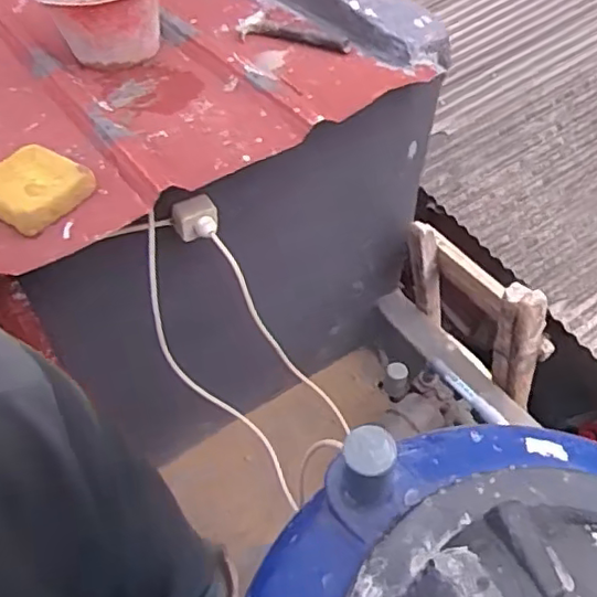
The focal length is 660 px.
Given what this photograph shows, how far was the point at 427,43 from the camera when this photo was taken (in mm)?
1135

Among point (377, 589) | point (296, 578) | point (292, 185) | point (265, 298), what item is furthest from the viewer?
point (265, 298)

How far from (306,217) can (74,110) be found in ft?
1.563

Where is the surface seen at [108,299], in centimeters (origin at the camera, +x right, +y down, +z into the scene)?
(-30.5, 0.2, 107.1)

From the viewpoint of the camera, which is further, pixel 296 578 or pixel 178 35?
pixel 178 35

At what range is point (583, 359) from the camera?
2463 mm

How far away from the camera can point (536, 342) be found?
4.442ft

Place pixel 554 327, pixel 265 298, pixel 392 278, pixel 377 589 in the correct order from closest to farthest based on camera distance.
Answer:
pixel 377 589, pixel 265 298, pixel 392 278, pixel 554 327

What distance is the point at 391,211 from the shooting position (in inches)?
54.52

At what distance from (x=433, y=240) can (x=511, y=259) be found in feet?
4.343

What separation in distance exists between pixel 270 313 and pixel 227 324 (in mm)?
100

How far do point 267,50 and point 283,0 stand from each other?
0.184 meters

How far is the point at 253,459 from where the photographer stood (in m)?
1.590

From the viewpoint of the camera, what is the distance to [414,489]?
73.0 centimetres

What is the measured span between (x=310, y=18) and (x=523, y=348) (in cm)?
79.0

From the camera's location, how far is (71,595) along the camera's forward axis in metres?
0.280

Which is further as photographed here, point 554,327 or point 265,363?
point 554,327

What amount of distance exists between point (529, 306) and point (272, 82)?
629 mm

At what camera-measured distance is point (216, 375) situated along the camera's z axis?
1.522m

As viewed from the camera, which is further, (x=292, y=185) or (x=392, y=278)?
(x=392, y=278)

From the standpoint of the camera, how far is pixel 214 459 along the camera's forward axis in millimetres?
1592

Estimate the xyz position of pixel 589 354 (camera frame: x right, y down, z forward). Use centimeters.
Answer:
(109.4, 21.1, 246.0)

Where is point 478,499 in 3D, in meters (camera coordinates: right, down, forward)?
(0.182, 0.203, 0.666)
